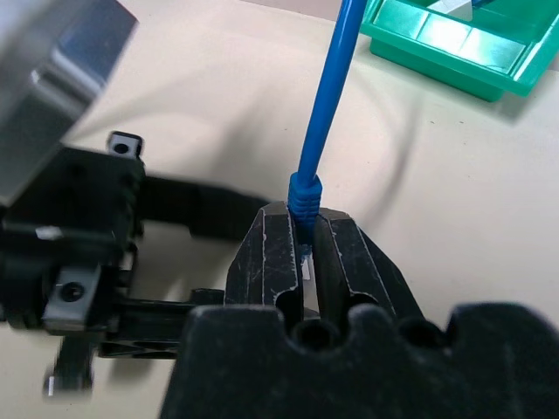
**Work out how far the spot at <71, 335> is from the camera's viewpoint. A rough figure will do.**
Roughly 9 centimetres.

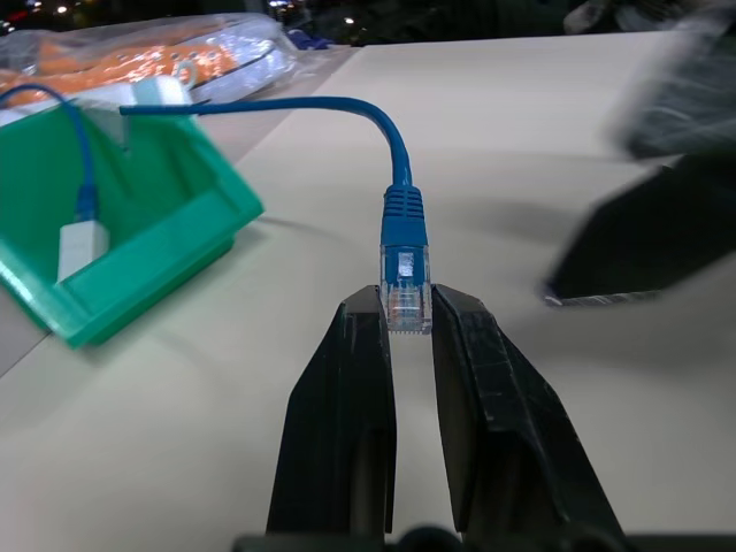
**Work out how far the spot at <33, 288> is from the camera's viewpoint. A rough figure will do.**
Roughly 19 centimetres.

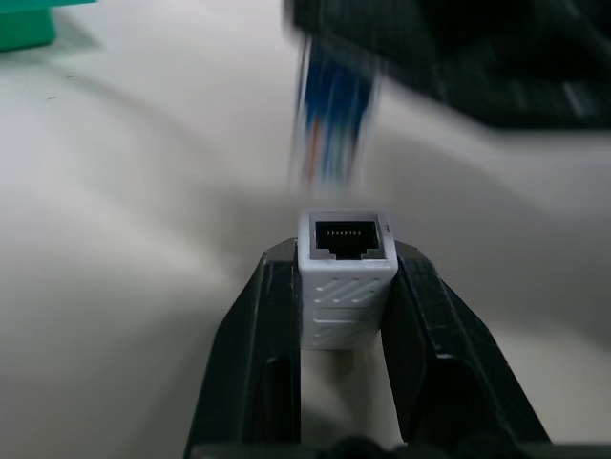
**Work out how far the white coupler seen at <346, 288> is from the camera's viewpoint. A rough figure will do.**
Roughly 8 centimetres.

